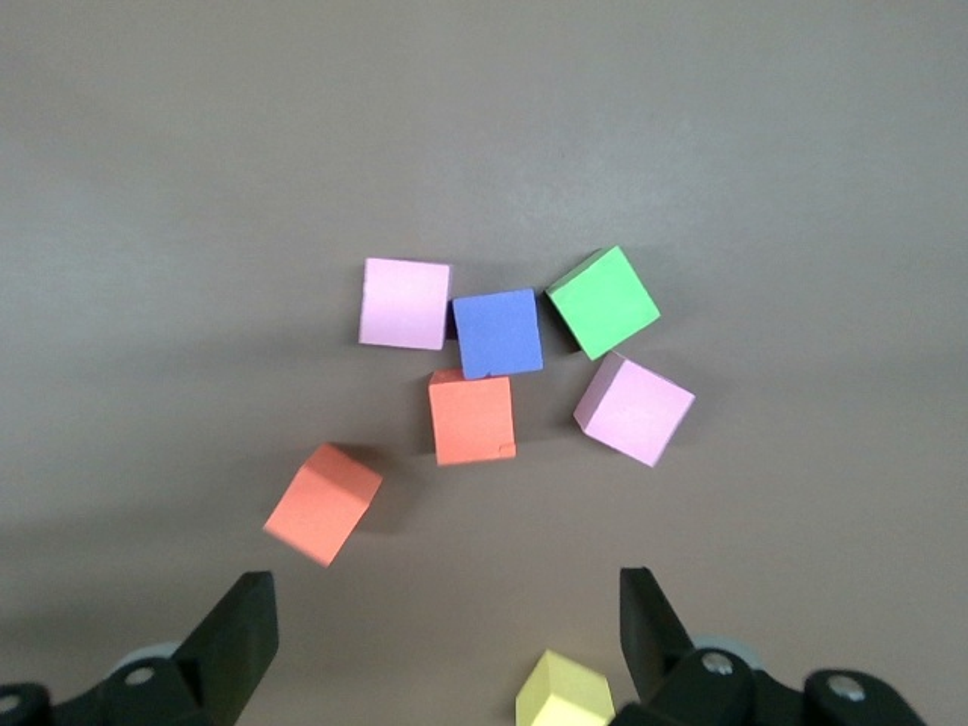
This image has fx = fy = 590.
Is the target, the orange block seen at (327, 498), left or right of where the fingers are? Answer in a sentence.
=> With respect to the fingers, the orange block seen at (327, 498) is located on the left.
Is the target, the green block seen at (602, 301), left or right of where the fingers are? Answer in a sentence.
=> With respect to the fingers, the green block seen at (602, 301) is located on the right.
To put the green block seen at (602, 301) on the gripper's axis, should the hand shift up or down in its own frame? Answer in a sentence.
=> For pointing at the green block seen at (602, 301), the required vertical shift in the end effector's frame is up.
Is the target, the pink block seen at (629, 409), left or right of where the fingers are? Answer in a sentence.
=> With respect to the fingers, the pink block seen at (629, 409) is located on the right.
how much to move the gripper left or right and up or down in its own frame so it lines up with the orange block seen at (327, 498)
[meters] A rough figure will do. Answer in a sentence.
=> The in-plane displacement from the gripper axis to the orange block seen at (327, 498) amounts to 0.11 meters to the left and 0.07 meters down.
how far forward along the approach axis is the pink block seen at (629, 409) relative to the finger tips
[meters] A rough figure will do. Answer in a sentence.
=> For the fingertips to be even with the pink block seen at (629, 409), the arm must advance 0.27 meters.
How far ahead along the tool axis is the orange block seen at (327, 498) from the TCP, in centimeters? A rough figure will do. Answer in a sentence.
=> For the fingertips to be even with the orange block seen at (327, 498), the arm must advance 27 centimeters.
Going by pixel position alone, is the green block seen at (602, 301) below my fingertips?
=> No.
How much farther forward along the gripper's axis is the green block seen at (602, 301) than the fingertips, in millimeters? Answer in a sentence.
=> Along the tool axis, the green block seen at (602, 301) sits beyond the tool tip by 261 millimeters.
